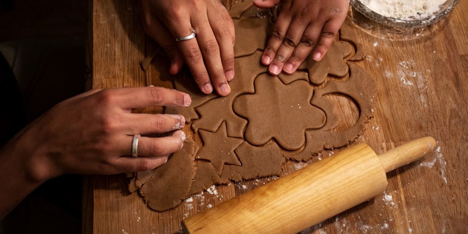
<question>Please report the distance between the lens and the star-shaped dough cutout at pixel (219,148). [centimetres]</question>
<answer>49.3</answer>
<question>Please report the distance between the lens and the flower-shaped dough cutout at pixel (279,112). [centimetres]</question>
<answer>50.9</answer>
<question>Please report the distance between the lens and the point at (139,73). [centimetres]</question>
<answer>53.1</answer>
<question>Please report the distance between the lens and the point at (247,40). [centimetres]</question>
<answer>54.1</answer>
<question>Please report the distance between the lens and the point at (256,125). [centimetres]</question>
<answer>50.4</answer>
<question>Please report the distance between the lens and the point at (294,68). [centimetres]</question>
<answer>52.9</answer>
